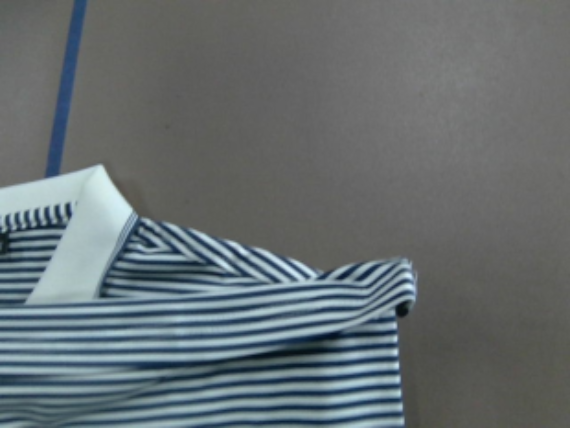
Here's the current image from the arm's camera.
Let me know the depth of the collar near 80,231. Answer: ~0.236 m
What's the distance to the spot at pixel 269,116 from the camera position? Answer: ~0.245 m
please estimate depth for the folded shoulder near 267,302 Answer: ~0.204 m
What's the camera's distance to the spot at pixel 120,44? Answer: ~0.271 m
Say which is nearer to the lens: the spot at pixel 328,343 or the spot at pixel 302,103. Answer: the spot at pixel 328,343
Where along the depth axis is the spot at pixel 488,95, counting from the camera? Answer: ~0.228 m
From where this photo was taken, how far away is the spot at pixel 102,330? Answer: ~0.211 m
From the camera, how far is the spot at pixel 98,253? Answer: ~0.231 m
